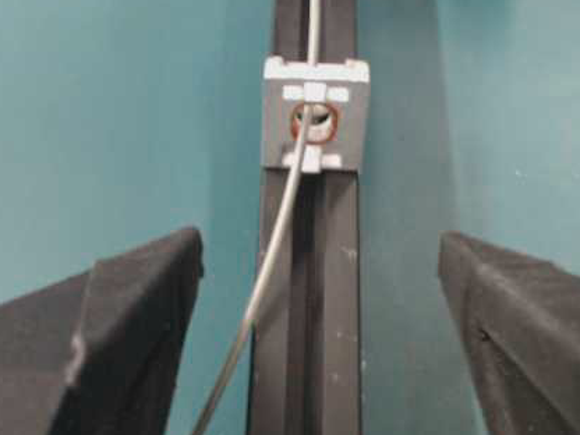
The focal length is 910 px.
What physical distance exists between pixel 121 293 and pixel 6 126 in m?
0.143

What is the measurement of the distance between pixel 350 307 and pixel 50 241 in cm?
8.4

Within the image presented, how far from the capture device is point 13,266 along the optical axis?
210mm

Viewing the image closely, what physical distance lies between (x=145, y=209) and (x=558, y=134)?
0.109 m

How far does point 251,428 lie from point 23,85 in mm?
131

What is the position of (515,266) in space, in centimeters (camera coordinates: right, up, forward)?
(3.0, -0.7, 12.2)

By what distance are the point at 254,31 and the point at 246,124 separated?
3.5 cm

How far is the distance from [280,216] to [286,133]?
16mm

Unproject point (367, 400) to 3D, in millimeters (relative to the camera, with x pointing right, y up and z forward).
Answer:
(17, -39, 194)

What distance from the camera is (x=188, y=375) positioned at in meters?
0.195

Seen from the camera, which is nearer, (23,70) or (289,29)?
(289,29)

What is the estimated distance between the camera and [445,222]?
0.221 metres

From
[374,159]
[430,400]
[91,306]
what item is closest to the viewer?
[91,306]

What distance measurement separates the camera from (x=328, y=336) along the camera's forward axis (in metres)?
0.161

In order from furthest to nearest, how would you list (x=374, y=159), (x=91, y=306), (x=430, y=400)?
(x=374, y=159) > (x=430, y=400) > (x=91, y=306)

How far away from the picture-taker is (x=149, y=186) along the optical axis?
224mm

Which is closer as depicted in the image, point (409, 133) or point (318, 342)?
point (318, 342)

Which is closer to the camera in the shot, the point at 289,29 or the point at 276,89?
the point at 276,89

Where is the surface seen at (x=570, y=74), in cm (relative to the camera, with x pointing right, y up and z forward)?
(7.8, 4.0, 25.1)

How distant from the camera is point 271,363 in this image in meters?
0.158

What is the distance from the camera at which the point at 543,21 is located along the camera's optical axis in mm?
263

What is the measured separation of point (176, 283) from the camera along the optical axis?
0.417ft

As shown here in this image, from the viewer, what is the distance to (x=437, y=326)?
0.671 feet
